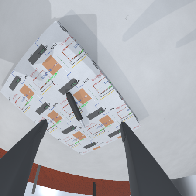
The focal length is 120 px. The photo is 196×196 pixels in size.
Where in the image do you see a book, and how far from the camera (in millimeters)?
(62, 75), 123 millimeters

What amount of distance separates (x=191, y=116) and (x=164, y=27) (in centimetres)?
18.3

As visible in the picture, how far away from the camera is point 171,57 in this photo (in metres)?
0.128

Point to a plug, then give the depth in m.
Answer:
[74,108], 0.137 m

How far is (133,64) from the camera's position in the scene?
133mm

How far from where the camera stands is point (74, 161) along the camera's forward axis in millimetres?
243

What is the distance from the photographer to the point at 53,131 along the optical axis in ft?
0.550

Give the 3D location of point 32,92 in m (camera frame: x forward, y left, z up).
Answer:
(0.131, 0.081, 0.007)

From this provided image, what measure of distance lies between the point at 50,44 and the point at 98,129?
128mm

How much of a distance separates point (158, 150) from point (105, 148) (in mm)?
138

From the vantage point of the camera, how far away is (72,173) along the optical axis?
0.282m

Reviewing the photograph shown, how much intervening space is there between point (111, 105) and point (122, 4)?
120 mm

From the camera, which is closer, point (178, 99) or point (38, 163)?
point (178, 99)

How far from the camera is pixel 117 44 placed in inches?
4.71

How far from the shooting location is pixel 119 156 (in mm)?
237

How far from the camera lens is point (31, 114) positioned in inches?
5.87

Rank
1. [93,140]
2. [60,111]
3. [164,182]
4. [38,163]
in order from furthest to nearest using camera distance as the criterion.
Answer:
[38,163] → [93,140] → [60,111] → [164,182]

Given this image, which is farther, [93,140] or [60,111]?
[93,140]

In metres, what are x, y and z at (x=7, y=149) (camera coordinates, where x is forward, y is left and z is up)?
(0.223, 0.234, -0.134)
